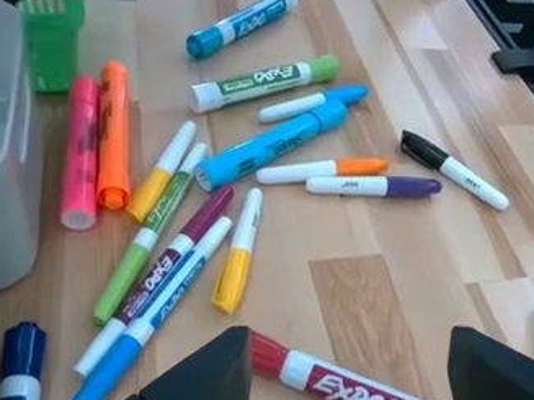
Operator: If the image were displayed upside down on a monitor, which of the green-capped marker @ column 267, row 82 or the pink marker @ column 80, row 149 would a viewer see further up the screen?
Robot: The pink marker.
Operator: Panning which way, left or right, would be a mistake if you want the pink marker @ column 80, row 149 centred in the shot?
Robot: Right.
Operator: Which half of the picture (right or left) would you mask so that the pink marker @ column 80, row 149 stays visible?
Robot: Right.
Operator: If one person said the green-capped marker @ column 267, row 82 is left of the orange marker @ column 113, row 134 and another said the orange marker @ column 113, row 134 is left of the green-capped marker @ column 267, row 82, which claim would be wrong, the second claim or the first claim?
Robot: The first claim.
Operator: Which side of the green-capped marker @ column 267, row 82 needs a block so the orange marker @ column 113, row 134 can't slide sideways into it, right or left, from the camera's view?
Robot: Left.
Operator: Imagine wiping the image blank with a sideways stroke beginning at the right border. Does the red marker @ column 348, row 391 vanish ahead of the centre point?
Robot: Yes.
